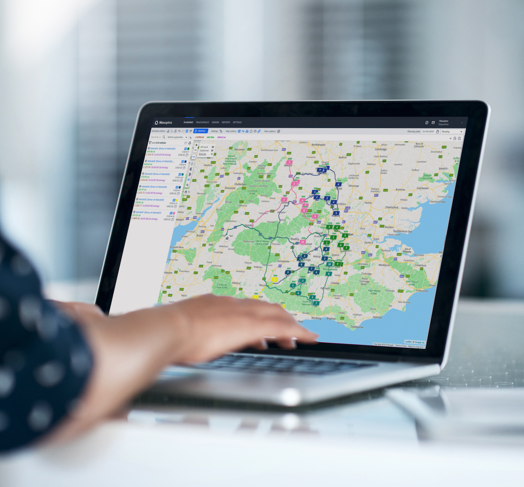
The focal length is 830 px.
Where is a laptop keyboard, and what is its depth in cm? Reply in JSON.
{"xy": [279, 364], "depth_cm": 62.1}
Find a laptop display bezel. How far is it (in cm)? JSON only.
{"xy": [326, 109], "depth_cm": 74.7}
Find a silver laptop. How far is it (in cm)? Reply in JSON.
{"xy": [300, 236], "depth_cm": 71.6}
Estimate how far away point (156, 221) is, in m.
0.75
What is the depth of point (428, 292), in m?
0.67
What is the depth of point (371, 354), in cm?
66.4
